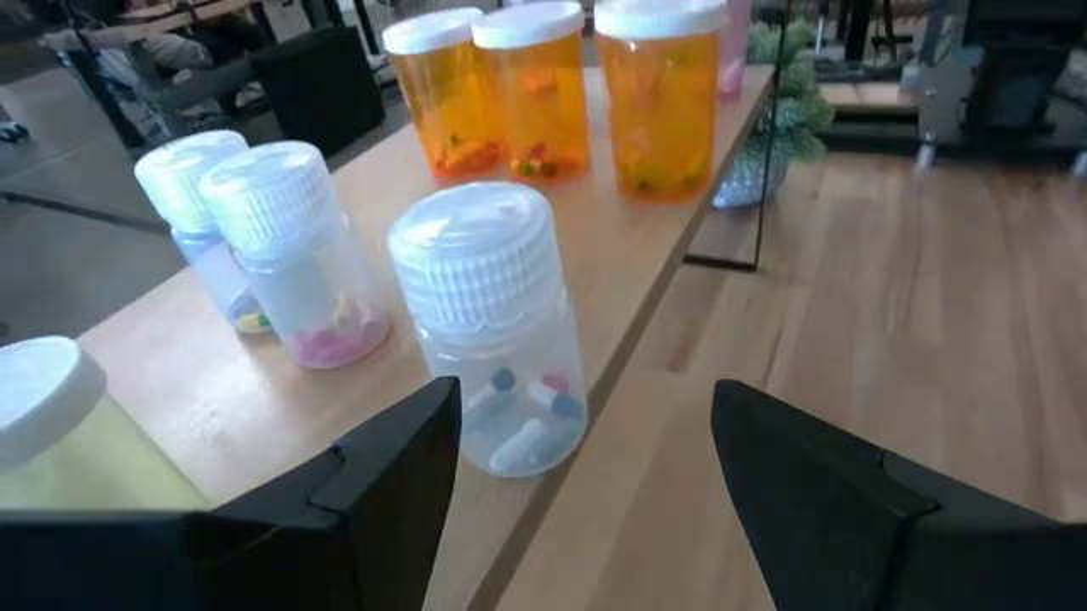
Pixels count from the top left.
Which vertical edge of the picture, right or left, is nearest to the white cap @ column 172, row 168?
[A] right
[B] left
[B] left

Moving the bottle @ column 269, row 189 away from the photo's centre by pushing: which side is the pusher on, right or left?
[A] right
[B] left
[A] right

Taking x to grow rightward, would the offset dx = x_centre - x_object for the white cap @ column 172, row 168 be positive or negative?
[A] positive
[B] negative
[A] positive

